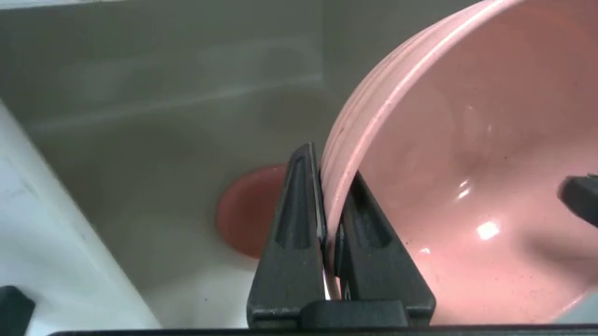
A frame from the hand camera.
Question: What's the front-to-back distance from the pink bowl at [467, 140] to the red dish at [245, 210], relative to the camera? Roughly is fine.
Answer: Roughly 0.23 m

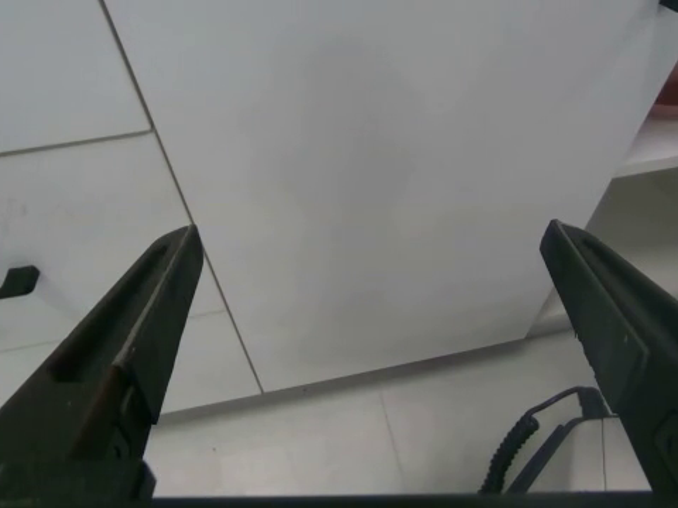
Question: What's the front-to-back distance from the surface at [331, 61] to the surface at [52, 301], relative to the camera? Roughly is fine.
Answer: Roughly 0.12 m

